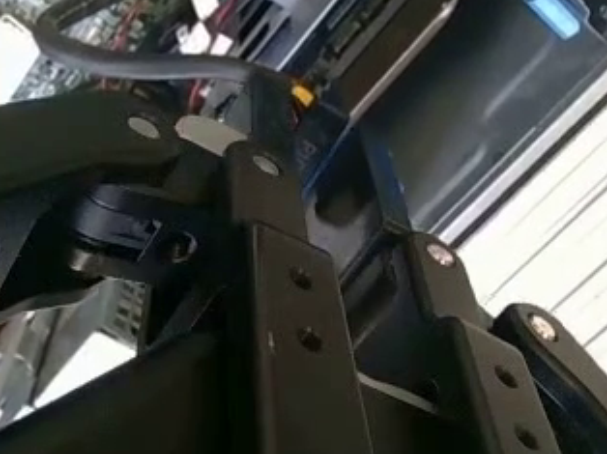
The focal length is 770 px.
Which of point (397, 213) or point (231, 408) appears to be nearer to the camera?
point (231, 408)

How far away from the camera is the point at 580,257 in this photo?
0.45m

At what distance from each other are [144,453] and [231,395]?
0.01 meters

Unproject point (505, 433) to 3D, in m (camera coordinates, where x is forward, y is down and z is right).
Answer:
(0.088, 0.023, 0.022)

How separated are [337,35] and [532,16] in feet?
0.27

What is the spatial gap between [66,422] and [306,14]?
0.18m

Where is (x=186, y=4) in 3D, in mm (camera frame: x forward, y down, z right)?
(306, -91, -48)

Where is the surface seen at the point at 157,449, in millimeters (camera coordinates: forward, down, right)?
(74, 21, -14)

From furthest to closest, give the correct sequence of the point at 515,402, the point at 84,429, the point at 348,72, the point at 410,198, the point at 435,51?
the point at 435,51 → the point at 410,198 → the point at 348,72 → the point at 515,402 → the point at 84,429

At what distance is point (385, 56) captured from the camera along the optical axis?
22.2 centimetres

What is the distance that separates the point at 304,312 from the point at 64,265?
0.04m

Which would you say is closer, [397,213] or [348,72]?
[397,213]

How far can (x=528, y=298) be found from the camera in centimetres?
46.7

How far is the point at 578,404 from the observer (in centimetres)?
11.0

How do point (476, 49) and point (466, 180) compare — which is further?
point (476, 49)

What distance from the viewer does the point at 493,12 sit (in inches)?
11.29

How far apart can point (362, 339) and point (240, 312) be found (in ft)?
0.14

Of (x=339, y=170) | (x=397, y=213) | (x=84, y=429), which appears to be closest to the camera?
(x=84, y=429)

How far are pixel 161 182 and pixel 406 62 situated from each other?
0.434 feet

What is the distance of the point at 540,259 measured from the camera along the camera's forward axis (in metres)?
0.45

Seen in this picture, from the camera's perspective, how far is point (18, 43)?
34.0 cm

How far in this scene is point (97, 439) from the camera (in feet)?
0.23

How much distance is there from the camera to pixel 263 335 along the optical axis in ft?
0.27
